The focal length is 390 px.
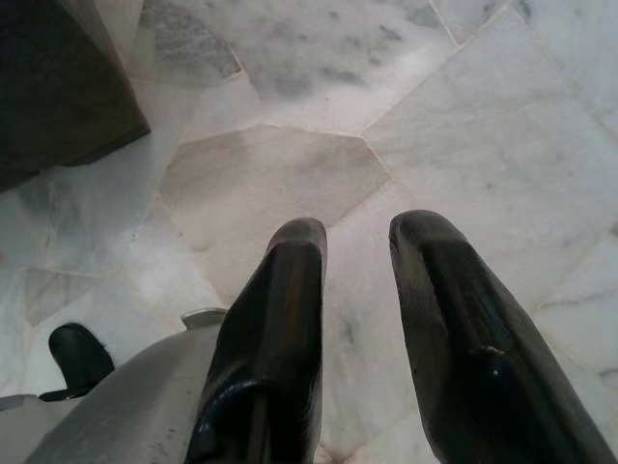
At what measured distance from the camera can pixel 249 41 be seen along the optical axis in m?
0.642

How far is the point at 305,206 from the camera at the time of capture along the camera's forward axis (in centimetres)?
64.9

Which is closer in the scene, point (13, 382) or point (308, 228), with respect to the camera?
point (308, 228)

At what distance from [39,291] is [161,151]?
1.016ft

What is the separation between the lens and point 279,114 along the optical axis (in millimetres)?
649

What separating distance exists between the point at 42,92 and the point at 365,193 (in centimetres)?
45.5

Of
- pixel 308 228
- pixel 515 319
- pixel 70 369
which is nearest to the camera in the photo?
pixel 515 319

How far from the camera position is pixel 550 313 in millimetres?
652

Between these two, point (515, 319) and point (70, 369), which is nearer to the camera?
point (515, 319)

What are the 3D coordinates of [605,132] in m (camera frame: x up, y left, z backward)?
(0.156, -0.507, -0.655)

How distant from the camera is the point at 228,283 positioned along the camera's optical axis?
0.642 m

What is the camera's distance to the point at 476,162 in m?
0.654

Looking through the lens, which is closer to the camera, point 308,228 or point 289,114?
point 308,228

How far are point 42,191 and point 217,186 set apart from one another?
28.8 centimetres

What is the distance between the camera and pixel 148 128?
2.084 ft

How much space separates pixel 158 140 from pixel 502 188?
58.3 centimetres

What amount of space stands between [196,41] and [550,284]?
71.8 cm

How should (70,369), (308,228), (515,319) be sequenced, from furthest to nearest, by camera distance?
1. (70,369)
2. (308,228)
3. (515,319)

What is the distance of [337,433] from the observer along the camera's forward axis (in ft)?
2.074

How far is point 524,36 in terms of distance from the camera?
0.656 meters

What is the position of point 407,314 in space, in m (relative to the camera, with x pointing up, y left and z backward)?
(-0.019, -0.021, -0.082)

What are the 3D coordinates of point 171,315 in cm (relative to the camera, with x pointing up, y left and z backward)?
(-14.9, 22.6, -64.0)

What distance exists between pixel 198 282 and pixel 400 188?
0.371m
